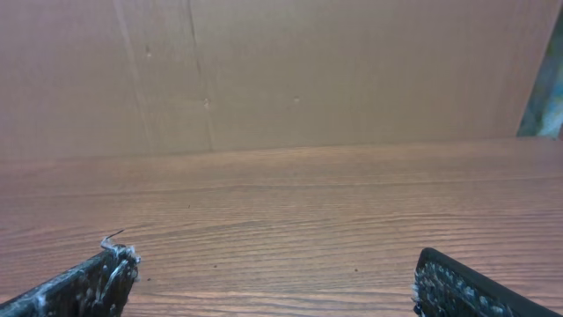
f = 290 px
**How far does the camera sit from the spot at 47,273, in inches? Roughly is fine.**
14 inches

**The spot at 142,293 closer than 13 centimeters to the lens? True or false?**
false

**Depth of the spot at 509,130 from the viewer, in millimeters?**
598 millimeters

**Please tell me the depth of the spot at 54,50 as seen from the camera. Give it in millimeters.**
570 millimeters

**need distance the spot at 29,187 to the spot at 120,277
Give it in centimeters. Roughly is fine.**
65 centimeters

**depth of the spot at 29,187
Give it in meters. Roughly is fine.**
0.56 meters

